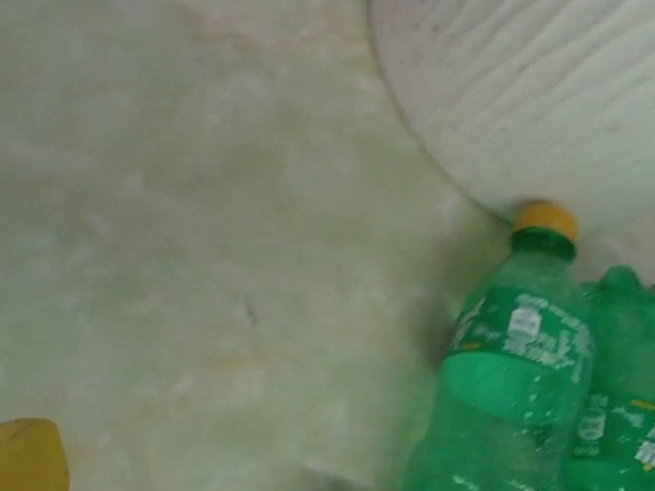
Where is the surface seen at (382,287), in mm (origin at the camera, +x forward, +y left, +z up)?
(296, -25, -19)

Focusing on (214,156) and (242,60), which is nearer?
(214,156)

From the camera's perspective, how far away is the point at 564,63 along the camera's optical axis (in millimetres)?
249

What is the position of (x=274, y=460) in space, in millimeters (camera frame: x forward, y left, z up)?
(249, 19, -80)

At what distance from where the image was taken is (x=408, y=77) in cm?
31.9

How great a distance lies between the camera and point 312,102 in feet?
1.019

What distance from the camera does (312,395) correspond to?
0.264 meters

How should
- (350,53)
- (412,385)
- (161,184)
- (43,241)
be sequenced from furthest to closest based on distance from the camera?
(350,53) → (412,385) → (161,184) → (43,241)

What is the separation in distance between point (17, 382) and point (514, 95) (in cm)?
21.8

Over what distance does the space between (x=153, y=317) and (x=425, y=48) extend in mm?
173

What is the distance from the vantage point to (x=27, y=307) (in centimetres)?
22.7

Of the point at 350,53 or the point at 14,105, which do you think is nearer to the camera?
the point at 14,105

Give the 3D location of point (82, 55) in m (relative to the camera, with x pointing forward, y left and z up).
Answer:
(0.264, 0.098, 0.076)

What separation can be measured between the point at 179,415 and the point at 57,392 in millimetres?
41

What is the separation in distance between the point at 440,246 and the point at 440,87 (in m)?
0.077

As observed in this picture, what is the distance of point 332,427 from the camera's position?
264 mm

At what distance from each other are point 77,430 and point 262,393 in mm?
66

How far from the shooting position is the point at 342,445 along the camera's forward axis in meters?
0.263

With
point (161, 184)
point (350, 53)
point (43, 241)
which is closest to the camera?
point (43, 241)

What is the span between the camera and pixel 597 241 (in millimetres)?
378

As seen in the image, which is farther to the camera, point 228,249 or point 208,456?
point 228,249

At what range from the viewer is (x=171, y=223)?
0.260m
